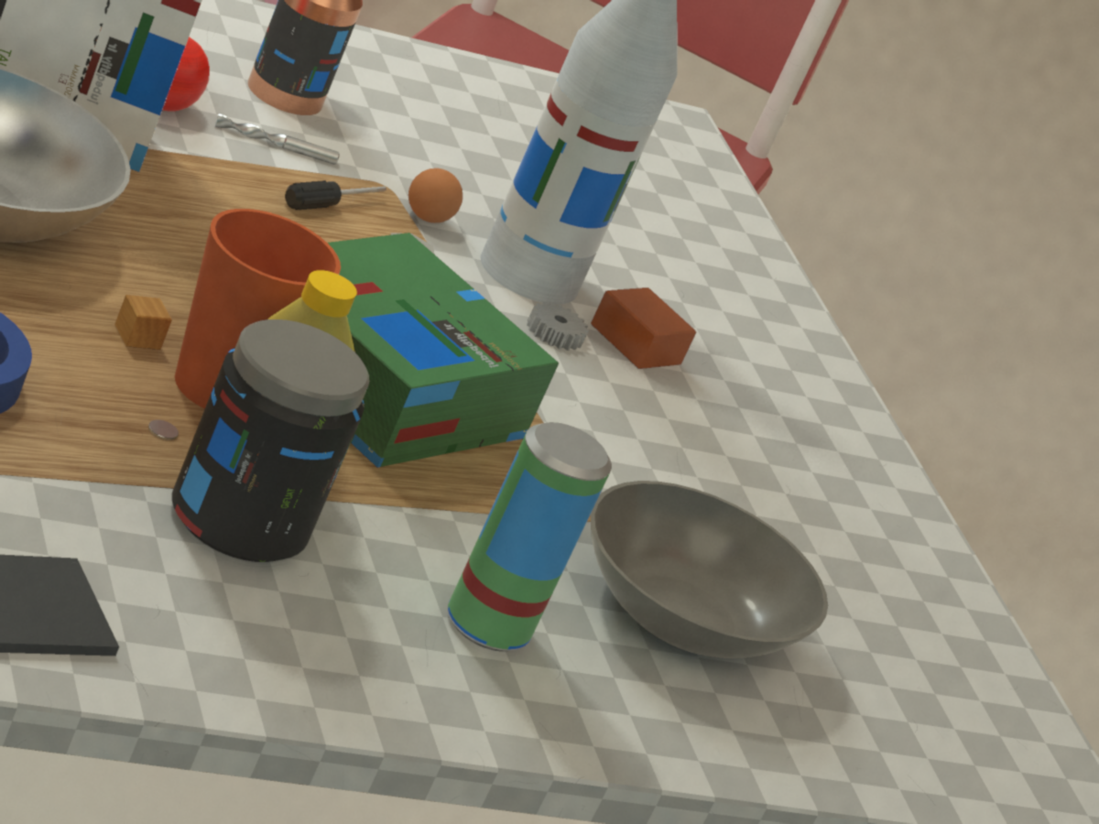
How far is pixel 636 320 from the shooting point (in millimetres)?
2155

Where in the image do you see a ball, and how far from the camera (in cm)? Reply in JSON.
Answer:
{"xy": [435, 195], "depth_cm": 220.0}

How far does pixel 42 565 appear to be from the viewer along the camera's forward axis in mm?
1676

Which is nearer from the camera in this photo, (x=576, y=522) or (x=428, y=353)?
(x=576, y=522)

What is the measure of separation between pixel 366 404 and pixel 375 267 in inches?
4.91

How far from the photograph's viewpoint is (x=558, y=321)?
2.146m

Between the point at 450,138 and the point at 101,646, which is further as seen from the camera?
the point at 450,138

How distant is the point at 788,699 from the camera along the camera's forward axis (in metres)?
1.869

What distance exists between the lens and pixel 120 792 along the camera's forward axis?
2.972 meters

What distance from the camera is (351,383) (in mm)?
1736

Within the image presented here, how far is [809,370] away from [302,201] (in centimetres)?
40.0

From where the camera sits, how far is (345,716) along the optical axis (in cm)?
167.9

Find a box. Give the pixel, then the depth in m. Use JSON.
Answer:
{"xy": [434, 356], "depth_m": 1.925}

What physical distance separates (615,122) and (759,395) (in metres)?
0.231

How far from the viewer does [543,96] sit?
2.501 m

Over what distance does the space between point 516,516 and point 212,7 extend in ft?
2.595

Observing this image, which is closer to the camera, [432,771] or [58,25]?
[432,771]

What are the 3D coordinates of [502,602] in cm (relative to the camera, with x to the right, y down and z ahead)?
(-2.7, 11.0, 176.8)

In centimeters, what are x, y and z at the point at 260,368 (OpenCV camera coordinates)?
(-16.2, -2.4, 171.2)
